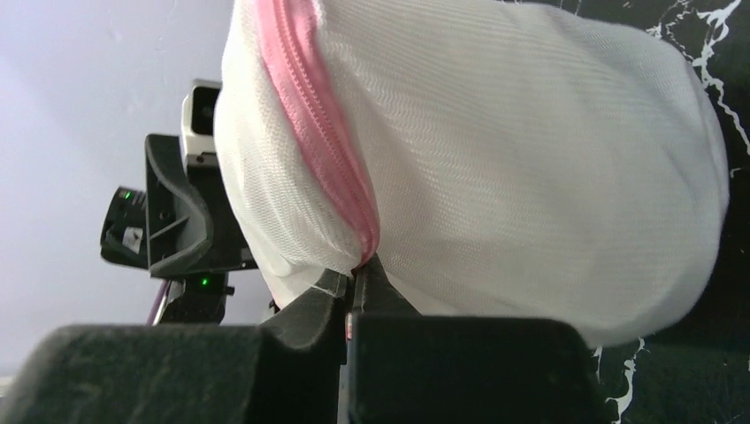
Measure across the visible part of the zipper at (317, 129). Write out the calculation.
Physical size ≈ 1.5 cm
Endpoints: (295, 136), (345, 121)
Size in pixels = √((345 − 295)² + (136 − 121)²) = 52 px
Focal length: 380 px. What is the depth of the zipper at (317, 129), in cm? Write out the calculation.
Depth = focal length × physical size ÷ size in pixels = 380 × 1.5 ÷ 52 = 11.0 cm
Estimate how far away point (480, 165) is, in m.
0.129
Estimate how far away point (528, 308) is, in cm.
14.7
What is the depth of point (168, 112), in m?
0.661
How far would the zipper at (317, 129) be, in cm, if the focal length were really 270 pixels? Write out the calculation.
Depth = focal length × physical size ÷ size in pixels = 270 × 1.5 ÷ 52 = 7.8 cm
